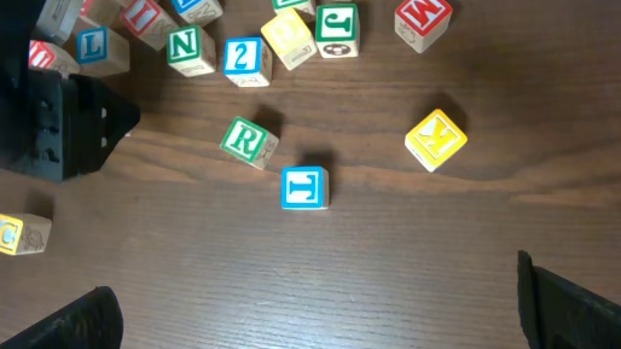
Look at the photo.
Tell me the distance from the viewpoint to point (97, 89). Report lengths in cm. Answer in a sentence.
The depth of point (97, 89) is 26.8 cm.

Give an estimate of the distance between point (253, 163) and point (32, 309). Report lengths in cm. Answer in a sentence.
Measured point to point, point (253, 163) and point (32, 309) are 25.2 cm apart.

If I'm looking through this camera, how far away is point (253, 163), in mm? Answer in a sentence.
Point (253, 163) appears at a camera distance of 297 mm.

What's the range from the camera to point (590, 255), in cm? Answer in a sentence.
Point (590, 255) sits 26.7 cm from the camera.

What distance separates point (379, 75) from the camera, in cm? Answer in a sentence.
Relative to the camera, point (379, 75) sits at a depth of 31.1 cm.

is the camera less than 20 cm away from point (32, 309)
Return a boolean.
false

